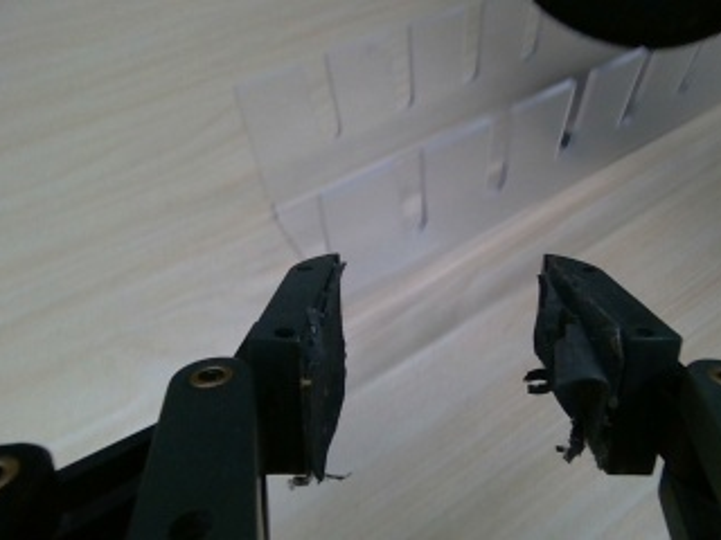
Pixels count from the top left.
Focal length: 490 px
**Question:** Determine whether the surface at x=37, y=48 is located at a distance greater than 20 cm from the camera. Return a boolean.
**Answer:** true

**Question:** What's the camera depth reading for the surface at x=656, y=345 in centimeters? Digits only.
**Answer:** 6.9

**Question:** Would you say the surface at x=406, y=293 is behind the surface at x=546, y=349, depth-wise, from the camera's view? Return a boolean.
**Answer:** true

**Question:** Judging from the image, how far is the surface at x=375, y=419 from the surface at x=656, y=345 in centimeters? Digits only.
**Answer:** 12.4

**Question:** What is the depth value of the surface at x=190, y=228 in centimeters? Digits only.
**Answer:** 23.6

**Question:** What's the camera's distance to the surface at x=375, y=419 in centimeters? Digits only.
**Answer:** 17.9

